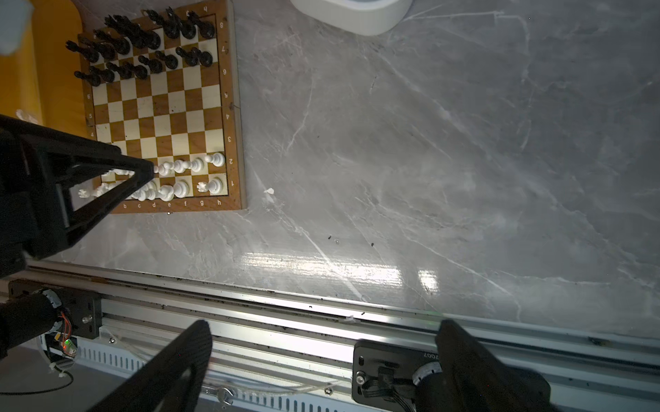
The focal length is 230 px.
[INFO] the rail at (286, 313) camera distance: 0.317 m.
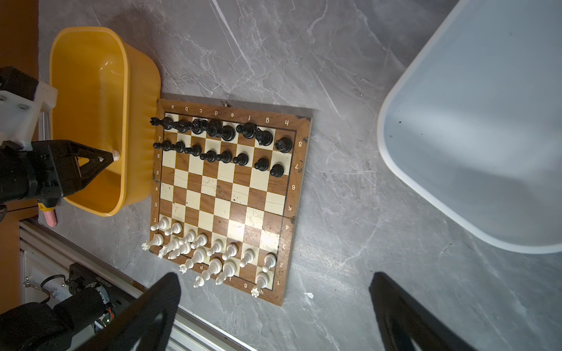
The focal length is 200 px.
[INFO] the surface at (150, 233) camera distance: 0.334 m.
